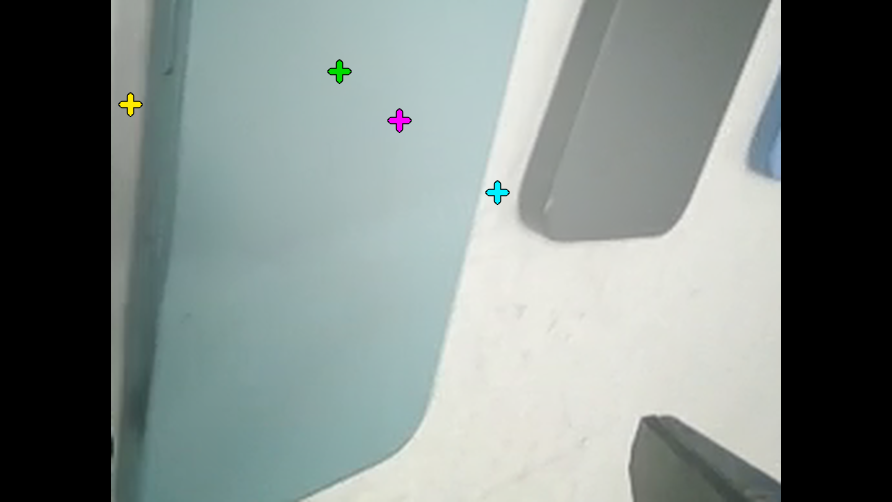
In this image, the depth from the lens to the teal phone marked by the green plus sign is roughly 151 mm.
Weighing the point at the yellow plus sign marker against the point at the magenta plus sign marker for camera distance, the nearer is the point at the yellow plus sign marker.
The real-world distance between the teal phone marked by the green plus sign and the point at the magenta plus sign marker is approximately 18 mm.
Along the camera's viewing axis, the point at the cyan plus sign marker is 210 mm out.
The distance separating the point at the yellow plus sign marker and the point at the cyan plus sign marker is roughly 93 mm.
